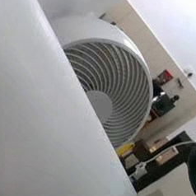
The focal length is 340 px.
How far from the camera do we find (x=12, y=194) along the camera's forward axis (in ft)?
0.21

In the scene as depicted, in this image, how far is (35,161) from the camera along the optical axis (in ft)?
0.21

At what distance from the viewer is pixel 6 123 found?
0.06 meters

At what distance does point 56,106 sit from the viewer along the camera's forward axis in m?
0.07

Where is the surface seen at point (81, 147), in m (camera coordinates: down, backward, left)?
(0.011, -0.070, 0.004)

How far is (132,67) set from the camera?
2.136ft

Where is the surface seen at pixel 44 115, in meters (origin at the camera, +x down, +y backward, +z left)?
(0.003, -0.065, 0.011)

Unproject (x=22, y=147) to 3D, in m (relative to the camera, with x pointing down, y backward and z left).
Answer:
(0.010, -0.063, 0.014)

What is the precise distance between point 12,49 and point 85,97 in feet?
0.07

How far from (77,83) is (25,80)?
1.5 centimetres

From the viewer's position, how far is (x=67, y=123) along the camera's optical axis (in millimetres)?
69

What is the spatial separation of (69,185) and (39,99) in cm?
1.9

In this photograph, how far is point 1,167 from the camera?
0.06 meters

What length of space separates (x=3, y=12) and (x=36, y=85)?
0.58 inches

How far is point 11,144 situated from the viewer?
62 mm

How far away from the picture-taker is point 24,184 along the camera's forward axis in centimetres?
6.4
